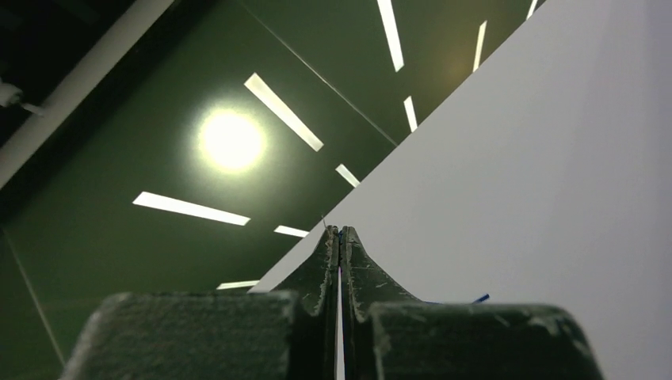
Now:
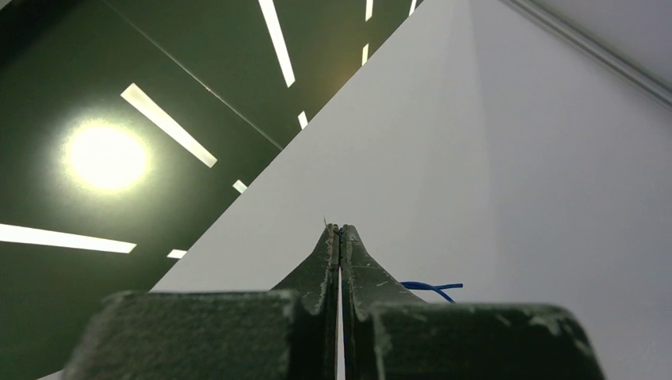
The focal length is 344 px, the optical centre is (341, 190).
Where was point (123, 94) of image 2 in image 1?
[246, 83]
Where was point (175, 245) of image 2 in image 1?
[281, 221]
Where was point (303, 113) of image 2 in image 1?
[409, 101]
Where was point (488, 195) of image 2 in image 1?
[648, 219]
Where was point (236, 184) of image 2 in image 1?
[339, 168]
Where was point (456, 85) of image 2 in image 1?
[614, 82]
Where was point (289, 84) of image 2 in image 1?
[399, 75]
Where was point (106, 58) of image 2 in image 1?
[237, 53]
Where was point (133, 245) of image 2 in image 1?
[247, 219]
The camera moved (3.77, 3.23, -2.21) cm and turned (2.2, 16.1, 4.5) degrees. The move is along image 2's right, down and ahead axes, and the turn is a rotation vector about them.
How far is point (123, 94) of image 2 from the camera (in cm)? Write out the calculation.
In image 1: (246, 83)
Lens distortion: small
Without the rotation = (246, 83) rotated by (-2.2, -16.1, -4.5) degrees = (123, 97)
Disparity in y = 97 - 94 = 3 px, too small to triangulate
Depth by eye ≈ 151.4 cm
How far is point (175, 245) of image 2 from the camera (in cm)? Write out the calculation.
In image 1: (281, 221)
Lens distortion: small
Without the rotation = (281, 221) rotated by (-2.2, -16.1, -4.5) degrees = (176, 247)
Disparity in y = 247 - 245 = 2 px, too small to triangulate
Depth by eye ≈ 262.9 cm
